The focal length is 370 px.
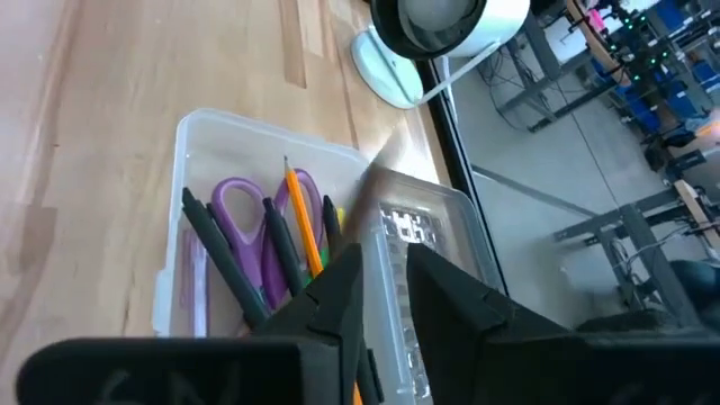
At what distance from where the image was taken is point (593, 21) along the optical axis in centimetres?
283.4

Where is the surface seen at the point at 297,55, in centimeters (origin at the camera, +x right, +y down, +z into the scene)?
(-5.7, -13.6, 34.2)

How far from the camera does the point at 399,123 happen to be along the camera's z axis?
404 mm

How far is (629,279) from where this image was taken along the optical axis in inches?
102.23

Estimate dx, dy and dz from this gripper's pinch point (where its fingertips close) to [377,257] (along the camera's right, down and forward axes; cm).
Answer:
(0.2, 2.0, 14.1)

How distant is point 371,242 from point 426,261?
172mm

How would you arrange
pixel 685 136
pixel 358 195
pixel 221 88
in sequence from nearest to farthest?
pixel 221 88 → pixel 358 195 → pixel 685 136

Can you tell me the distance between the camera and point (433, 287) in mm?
83

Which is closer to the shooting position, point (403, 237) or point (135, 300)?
point (135, 300)

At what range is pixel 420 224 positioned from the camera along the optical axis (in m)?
0.346

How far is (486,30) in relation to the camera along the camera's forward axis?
0.312m

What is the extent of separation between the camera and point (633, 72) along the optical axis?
3.085 m

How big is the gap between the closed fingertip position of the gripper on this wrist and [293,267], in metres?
0.122

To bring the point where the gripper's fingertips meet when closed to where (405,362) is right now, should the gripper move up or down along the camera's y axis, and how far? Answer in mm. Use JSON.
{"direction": "down", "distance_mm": 78}

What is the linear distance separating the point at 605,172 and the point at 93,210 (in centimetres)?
510.4

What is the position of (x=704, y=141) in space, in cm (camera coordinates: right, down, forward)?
(388.6, -66.8, 406.2)

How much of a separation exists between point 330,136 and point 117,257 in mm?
191

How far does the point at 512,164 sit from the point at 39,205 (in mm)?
3018

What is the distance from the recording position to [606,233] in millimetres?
2702

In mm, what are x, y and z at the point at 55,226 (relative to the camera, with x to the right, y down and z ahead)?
(-143, 12, 171)

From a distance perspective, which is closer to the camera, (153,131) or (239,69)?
(153,131)

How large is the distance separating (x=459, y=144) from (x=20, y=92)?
1.265 feet

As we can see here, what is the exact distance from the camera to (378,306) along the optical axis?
0.237 m

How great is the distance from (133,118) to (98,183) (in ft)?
0.160

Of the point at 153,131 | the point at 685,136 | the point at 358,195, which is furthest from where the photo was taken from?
the point at 685,136

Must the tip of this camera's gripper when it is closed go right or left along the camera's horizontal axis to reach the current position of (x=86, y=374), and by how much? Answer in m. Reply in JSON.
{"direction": "left", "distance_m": 0.036}
